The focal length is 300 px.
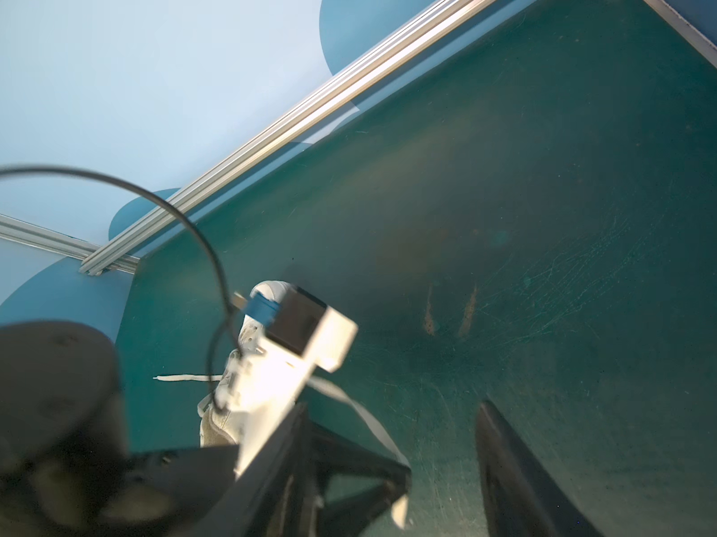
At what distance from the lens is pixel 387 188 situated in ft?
1.447

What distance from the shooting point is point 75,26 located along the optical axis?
1.404 ft

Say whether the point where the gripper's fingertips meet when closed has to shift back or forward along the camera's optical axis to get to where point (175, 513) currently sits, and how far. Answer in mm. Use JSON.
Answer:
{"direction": "forward", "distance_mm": 53}

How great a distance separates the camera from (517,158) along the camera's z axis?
33.6 centimetres

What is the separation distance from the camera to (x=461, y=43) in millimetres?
438

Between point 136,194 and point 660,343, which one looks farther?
point 136,194

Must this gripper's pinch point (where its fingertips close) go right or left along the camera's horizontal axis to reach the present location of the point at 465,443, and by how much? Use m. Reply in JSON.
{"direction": "right", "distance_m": 0.094}

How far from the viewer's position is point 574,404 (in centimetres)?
24.6

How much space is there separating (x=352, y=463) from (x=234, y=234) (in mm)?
550

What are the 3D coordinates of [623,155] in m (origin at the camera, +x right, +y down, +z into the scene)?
(0.265, -0.105, 0.271)

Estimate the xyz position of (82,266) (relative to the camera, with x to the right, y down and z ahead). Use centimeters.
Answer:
(-68.3, -0.8, 82.3)

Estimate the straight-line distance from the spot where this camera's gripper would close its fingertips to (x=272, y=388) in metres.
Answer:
0.097

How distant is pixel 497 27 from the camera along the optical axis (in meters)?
0.412

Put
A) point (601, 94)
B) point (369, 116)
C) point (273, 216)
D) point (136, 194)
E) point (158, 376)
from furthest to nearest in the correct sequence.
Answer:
1. point (136, 194)
2. point (158, 376)
3. point (273, 216)
4. point (369, 116)
5. point (601, 94)

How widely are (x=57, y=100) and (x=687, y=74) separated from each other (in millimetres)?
853

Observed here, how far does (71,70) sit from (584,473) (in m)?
0.785

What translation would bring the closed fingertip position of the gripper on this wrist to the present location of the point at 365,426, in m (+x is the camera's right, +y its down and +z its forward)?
(0.002, 0.121, 0.254)

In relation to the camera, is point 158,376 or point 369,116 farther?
point 158,376

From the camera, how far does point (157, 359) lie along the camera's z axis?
0.659 meters

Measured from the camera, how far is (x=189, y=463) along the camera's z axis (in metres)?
0.159

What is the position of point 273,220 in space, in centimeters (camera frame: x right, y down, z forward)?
(-15.8, -8.7, 58.2)

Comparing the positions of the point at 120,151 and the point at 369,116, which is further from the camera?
the point at 120,151

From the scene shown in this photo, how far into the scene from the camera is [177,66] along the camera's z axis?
1.551ft

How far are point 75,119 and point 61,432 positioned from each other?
0.646m

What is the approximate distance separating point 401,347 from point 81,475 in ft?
0.892

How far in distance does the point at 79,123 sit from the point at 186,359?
0.426m

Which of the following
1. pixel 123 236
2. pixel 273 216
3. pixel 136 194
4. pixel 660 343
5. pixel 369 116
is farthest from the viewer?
pixel 123 236
